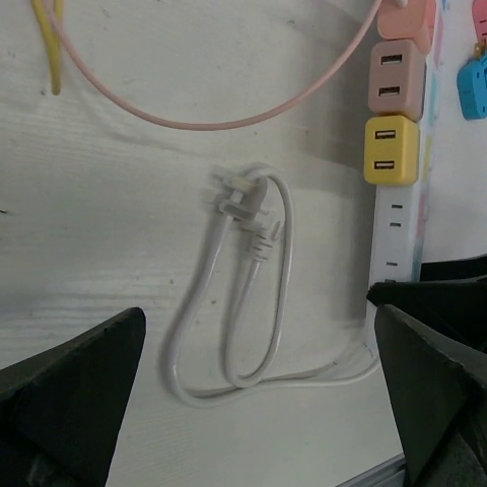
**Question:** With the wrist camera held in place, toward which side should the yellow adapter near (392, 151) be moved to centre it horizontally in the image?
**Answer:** left

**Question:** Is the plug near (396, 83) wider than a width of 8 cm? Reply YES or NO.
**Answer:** NO

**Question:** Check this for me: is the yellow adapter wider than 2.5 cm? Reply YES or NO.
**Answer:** YES

